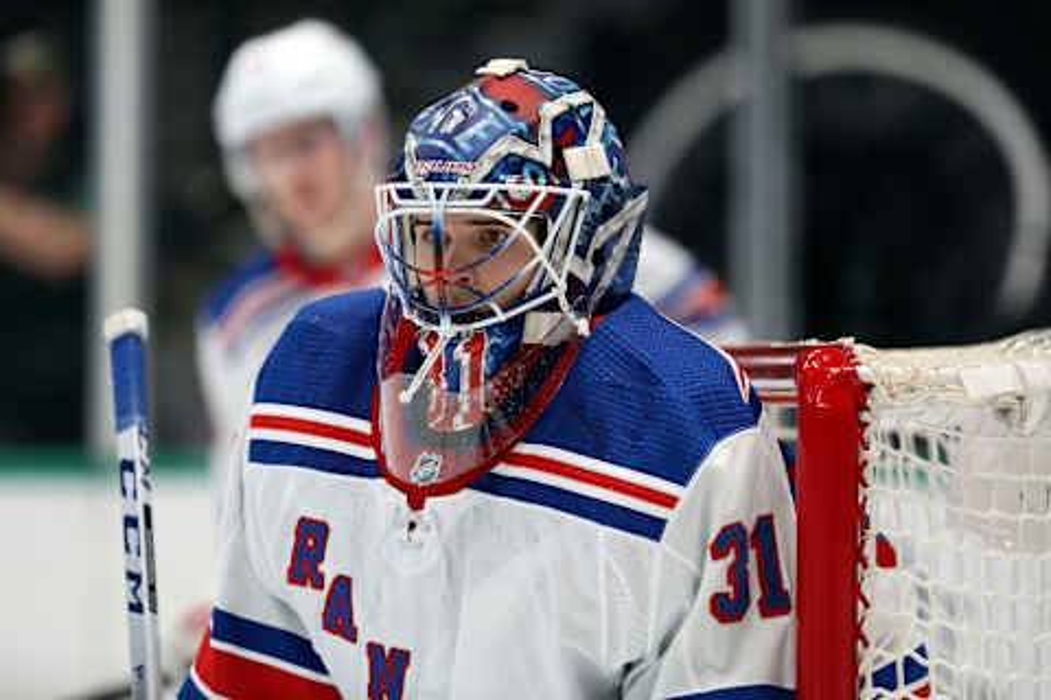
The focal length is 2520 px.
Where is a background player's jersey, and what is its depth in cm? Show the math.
Position in the image: (257, 331)
Opposite edges: (209, 460), (303, 263)
Span in the image = √((303 - 209)² + (460 - 263)²) = 218 px
True span ≈ 32.9 cm
Distance = focal length × true span / span in the image = 2520 × 32.9 / 218 = 380.3 cm
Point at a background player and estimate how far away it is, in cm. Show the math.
Position in the image: (290, 195)
Opposite edges: (215, 475), (329, 25)
Span in the image = √((329 - 215)² + (475 - 25)²) = 464 px
True span ≈ 70.2 cm
Distance = focal length × true span / span in the image = 2520 × 70.2 / 464 = 381.3 cm
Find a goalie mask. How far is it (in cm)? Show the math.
Position in the image: (495, 270)
Opposite edges: (417, 506), (552, 77)
Span in the image = √((552 - 417)² + (506 - 77)²) = 450 px
True span ≈ 40.2 cm
Distance = focal length × true span / span in the image = 2520 × 40.2 / 450 = 225.1 cm
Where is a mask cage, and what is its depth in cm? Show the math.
Position in the image: (498, 211)
Opposite edges: (379, 250), (576, 241)
Span in the image = √((576 - 379)² + (250 - 241)²) = 197 px
True span ≈ 17.5 cm
Distance = focal length × true span / span in the image = 2520 × 17.5 / 197 = 223.9 cm
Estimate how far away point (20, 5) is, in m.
5.001
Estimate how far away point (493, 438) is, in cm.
224.6
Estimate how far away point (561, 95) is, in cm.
226.5
